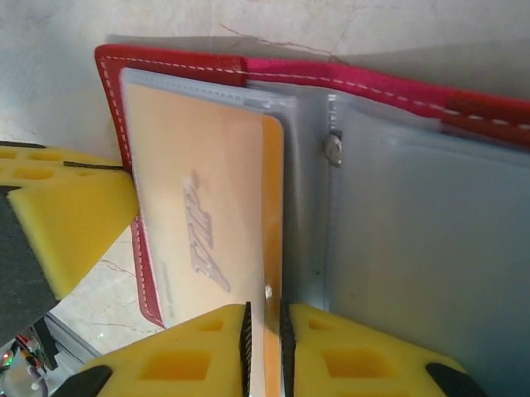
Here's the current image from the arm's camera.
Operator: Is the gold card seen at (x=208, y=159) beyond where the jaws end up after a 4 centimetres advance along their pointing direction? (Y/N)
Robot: N
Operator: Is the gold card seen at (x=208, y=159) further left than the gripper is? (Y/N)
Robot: Y
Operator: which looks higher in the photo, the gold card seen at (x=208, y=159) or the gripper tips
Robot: the gold card seen at (x=208, y=159)
